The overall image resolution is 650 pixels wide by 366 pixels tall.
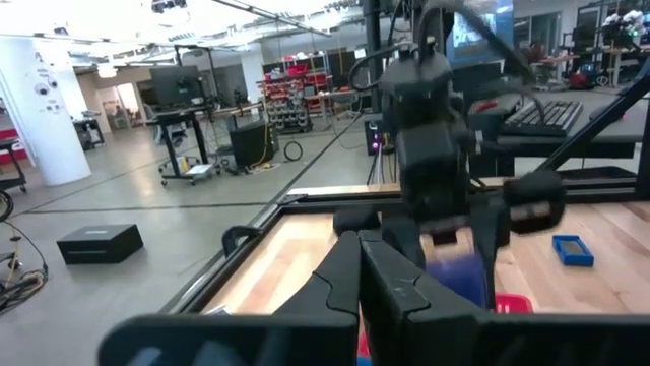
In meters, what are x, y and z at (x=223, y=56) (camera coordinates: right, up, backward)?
(-1.637, 2.037, -5.152)

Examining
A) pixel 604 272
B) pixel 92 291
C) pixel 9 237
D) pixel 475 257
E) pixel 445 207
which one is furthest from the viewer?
pixel 9 237

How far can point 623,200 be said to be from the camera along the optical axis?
1.977 feet

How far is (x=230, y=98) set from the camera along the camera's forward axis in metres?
5.22

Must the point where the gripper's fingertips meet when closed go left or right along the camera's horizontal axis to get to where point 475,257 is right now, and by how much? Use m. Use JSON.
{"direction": "right", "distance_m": 0.083}

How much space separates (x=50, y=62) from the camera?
469.3 centimetres

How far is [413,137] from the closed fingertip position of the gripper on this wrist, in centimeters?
17.7

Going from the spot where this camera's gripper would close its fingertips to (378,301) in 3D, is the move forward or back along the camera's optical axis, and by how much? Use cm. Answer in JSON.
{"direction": "back", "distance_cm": 3.3}

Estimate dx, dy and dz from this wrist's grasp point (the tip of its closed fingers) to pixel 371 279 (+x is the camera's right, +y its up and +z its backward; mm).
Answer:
(1, -4, 28)

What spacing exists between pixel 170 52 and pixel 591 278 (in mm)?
5928

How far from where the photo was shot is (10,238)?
3.01 metres

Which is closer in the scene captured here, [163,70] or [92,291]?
[92,291]

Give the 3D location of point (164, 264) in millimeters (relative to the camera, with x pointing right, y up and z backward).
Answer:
(-1175, -565, -2344)

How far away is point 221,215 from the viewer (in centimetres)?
310.0

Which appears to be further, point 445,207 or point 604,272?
point 604,272

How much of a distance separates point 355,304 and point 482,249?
0.21m

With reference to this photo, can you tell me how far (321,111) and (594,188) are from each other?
517.9 centimetres

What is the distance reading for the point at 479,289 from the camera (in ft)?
0.65

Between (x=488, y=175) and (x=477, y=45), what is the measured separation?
0.47 meters

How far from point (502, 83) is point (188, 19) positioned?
16.856 ft

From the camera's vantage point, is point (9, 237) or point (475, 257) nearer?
point (475, 257)

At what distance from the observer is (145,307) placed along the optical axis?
1.89m

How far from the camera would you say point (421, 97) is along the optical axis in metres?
0.28

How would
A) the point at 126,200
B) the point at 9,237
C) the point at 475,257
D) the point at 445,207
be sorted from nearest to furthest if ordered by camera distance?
the point at 475,257
the point at 445,207
the point at 9,237
the point at 126,200

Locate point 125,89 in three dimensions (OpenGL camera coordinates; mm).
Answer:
(-3254, 1541, -5236)

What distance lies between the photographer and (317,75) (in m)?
5.24

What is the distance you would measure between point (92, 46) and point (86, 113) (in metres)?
1.03
